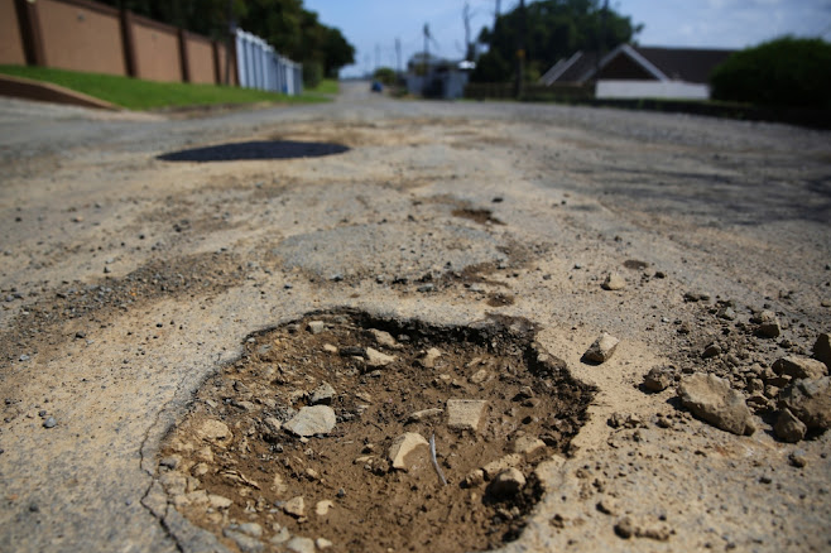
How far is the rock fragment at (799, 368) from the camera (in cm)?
227.5
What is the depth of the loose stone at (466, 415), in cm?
239.6
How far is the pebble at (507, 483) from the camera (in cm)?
189.7
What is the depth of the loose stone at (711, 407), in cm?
209.3
